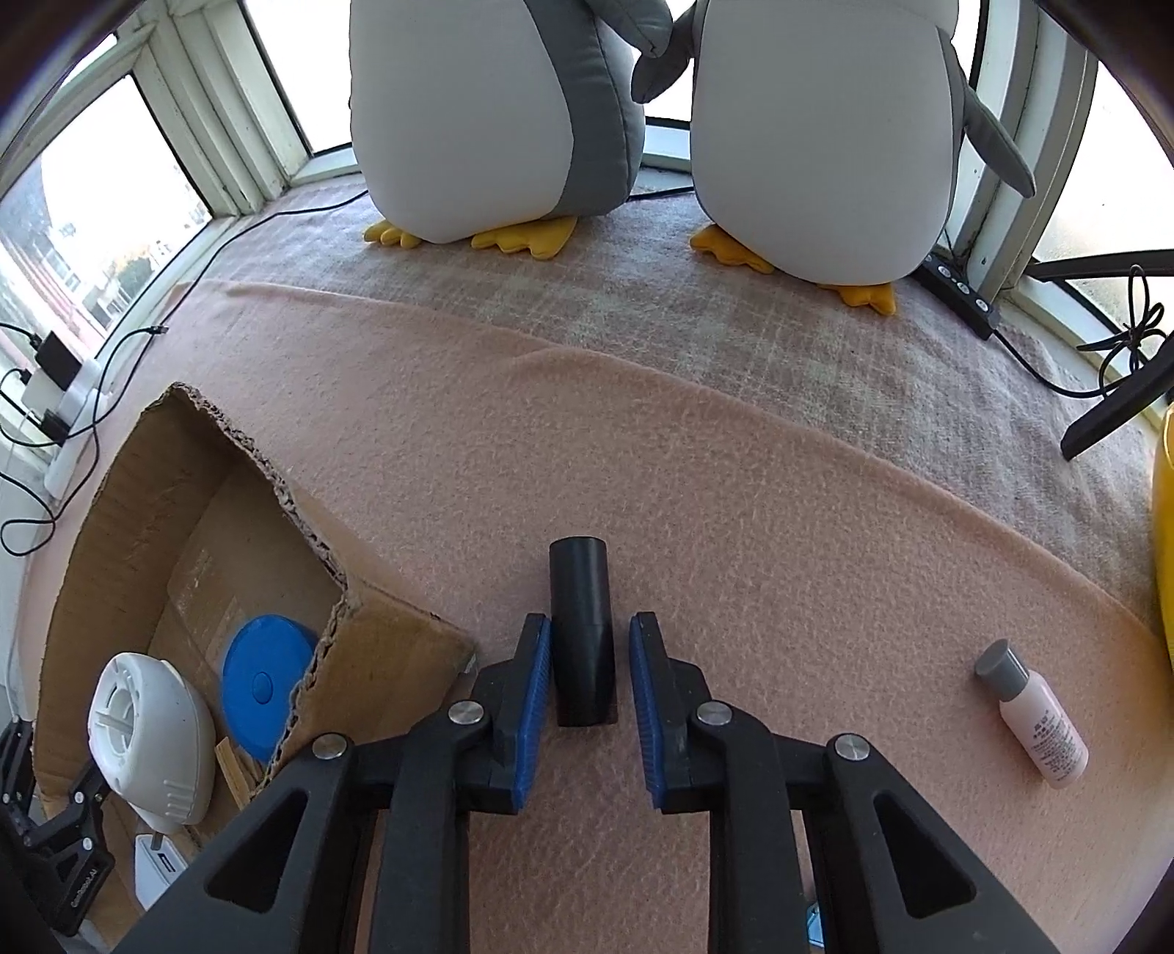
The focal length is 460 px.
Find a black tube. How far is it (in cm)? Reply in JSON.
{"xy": [582, 632], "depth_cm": 11.6}
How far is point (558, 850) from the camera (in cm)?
10.3
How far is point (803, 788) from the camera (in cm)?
6.3
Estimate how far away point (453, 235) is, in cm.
21.2
